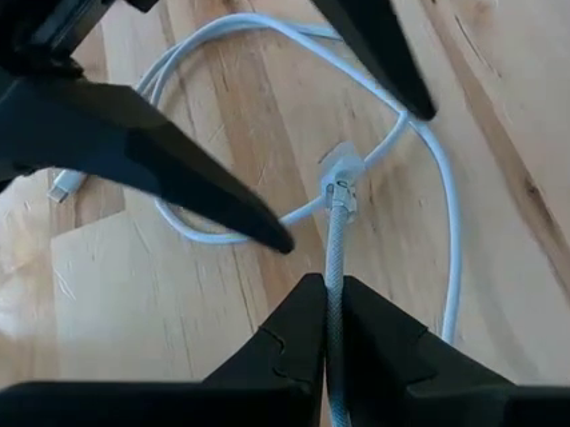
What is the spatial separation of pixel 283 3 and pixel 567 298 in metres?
0.194

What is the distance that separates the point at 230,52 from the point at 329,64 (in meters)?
0.056

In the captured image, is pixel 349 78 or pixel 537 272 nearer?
pixel 537 272

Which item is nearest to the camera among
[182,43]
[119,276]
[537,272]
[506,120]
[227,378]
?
[227,378]

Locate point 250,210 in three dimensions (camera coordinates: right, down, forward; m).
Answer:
(-0.009, -0.001, 0.114)

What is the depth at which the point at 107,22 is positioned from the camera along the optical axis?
26.5 cm

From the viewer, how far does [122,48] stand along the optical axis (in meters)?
0.254

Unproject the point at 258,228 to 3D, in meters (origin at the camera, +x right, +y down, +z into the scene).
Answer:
(-0.007, 0.004, 0.116)

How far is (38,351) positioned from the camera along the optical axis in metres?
0.202

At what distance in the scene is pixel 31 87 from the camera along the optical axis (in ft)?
0.306

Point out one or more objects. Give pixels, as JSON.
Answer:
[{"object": "white USB cable", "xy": [333, 259]}]

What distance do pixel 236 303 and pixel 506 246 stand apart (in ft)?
0.360

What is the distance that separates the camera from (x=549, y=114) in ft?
0.573

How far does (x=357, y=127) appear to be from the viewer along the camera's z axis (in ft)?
0.643

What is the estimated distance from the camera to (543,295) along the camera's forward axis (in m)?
0.154

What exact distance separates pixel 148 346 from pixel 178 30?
0.565 ft

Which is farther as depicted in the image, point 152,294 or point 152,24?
point 152,24

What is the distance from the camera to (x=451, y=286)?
163mm
